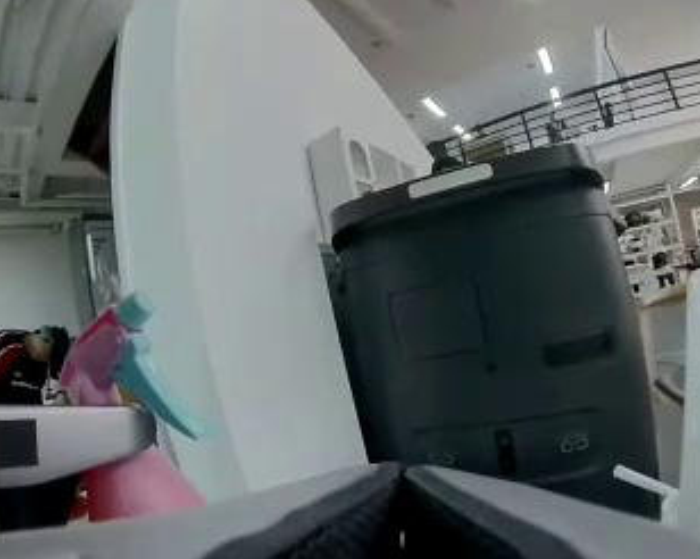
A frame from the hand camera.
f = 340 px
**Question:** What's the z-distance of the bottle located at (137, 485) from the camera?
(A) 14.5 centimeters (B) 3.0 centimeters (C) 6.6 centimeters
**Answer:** (A) 14.5 centimeters

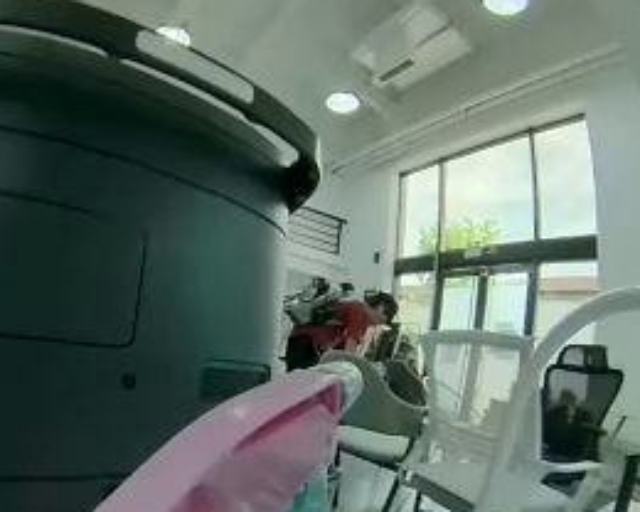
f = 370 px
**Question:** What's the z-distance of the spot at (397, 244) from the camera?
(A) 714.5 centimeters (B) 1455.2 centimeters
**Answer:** (A) 714.5 centimeters

